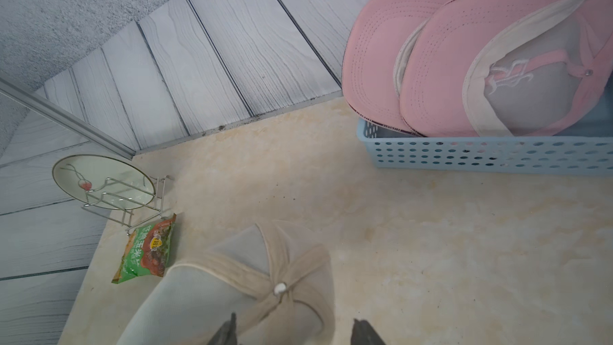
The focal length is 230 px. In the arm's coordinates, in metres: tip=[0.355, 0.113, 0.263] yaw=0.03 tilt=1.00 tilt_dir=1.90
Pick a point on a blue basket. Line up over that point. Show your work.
Blue basket: at (564, 154)
Spot straight below the gripper: (376, 322)
Gap right in the image ≈ 0.215 m
Gap up in the image ≈ 0.147 m
Image right, in the arm's axes = (cos(yaw), sin(yaw)) = (cos(0.03), sin(0.03)) = (1.000, 0.030)
Image up, in the arm's axes = (-sin(yaw), cos(yaw)) = (-0.030, 1.000)
Move = gap right · image right + gap up · image up = 0.215 · (1.000, 0.030) + 0.147 · (-0.030, 1.000) = (0.211, 0.153) m
Goal = tip + move = (0.355, 0.113) + (0.211, 0.153) = (0.566, 0.266) m
Distance to move = √(0.211² + 0.153²) = 0.261 m
Lined up before moving (within 0.02 m)? 0.261 ≥ 0.02, so no
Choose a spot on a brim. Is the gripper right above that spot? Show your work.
Brim: at (392, 15)
Spot straight below the gripper: (376, 322)
Gap right in the image ≈ 0.087 m
Gap up in the image ≈ 0.339 m
Image right, in the arm's axes = (cos(yaw), sin(yaw)) = (cos(0.03), sin(0.03)) = (1.000, 0.030)
Image up, in the arm's axes = (-sin(yaw), cos(yaw)) = (-0.030, 1.000)
Move = gap right · image right + gap up · image up = 0.087 · (1.000, 0.030) + 0.339 · (-0.030, 1.000) = (0.077, 0.342) m
Goal = tip + move = (0.355, 0.113) + (0.077, 0.342) = (0.432, 0.455) m
Distance to move = √(0.077² + 0.342²) = 0.351 m
Lined up (within 0.02 m)? 0.351 ≥ 0.02, so no
